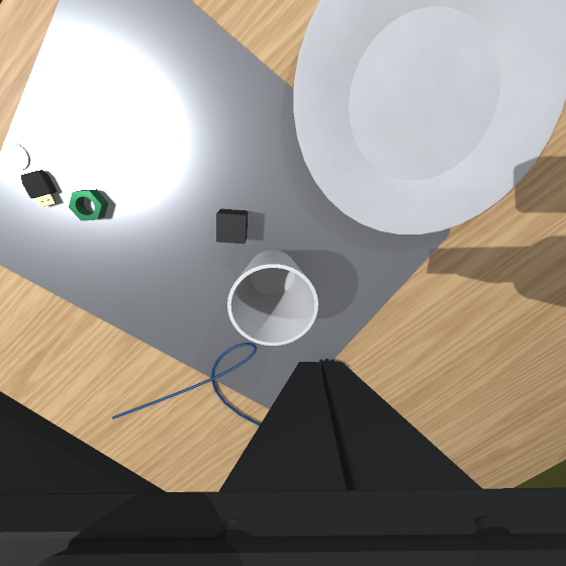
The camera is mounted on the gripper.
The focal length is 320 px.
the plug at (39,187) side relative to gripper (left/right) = left
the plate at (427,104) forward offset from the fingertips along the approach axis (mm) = 233
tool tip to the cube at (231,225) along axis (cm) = 20.5
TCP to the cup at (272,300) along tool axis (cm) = 21.8
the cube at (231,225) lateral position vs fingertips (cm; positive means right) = -5.6
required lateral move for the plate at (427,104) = right
